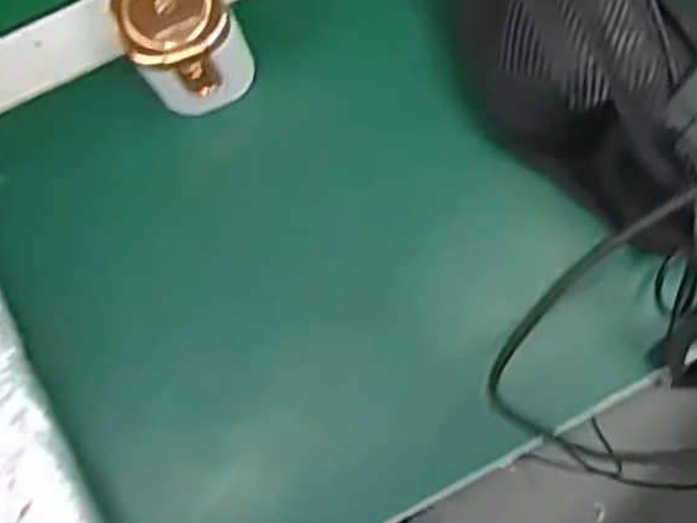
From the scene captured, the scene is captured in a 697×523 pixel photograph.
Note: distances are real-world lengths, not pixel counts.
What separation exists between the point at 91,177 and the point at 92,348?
0.090 m

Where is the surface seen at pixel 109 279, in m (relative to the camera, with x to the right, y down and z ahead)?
(-0.124, 0.009, 0.457)

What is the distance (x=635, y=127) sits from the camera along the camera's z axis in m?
0.382

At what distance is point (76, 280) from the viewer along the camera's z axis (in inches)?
17.84

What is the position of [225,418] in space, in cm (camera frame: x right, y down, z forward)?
(-6.8, 8.7, 48.8)

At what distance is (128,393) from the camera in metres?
0.460

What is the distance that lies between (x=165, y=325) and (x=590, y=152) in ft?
0.806

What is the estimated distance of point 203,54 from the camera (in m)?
0.423

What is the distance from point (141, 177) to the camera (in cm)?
47.0

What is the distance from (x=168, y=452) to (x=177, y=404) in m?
0.026

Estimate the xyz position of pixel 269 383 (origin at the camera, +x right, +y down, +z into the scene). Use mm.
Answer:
(-44, 69, 495)

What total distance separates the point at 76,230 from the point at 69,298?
36 mm

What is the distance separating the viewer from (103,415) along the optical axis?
454 millimetres

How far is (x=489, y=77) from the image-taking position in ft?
1.512

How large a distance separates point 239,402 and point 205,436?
0.026 m

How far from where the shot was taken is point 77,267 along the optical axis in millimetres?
454

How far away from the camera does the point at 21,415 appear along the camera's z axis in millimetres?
437

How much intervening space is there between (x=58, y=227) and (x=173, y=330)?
8.0 cm
